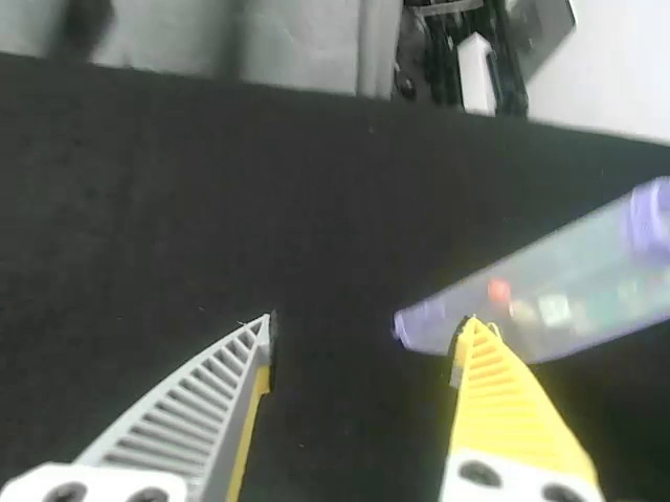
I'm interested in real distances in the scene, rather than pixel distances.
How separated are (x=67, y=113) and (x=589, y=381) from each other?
513 millimetres

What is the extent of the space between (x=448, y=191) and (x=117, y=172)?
30.3cm

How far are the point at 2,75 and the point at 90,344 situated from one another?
0.950ft

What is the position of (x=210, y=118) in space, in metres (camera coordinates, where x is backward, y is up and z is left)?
(-0.456, 0.128, 0.119)

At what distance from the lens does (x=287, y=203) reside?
425 mm

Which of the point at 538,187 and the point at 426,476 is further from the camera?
the point at 538,187

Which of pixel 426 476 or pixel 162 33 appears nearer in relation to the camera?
pixel 426 476

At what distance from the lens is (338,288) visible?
397 millimetres

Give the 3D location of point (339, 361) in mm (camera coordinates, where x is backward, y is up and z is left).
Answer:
(-371, -86, -4)

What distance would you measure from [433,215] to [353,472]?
0.754 feet

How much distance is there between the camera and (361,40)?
0.558 meters

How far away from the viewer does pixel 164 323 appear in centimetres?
36.4

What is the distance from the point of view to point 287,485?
327 millimetres

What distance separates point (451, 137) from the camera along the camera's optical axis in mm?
485

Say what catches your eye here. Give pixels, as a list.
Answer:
- pouch [565,288]

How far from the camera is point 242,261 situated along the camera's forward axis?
0.395 meters

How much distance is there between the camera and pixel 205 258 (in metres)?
0.392

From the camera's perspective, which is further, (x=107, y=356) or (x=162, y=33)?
(x=162, y=33)
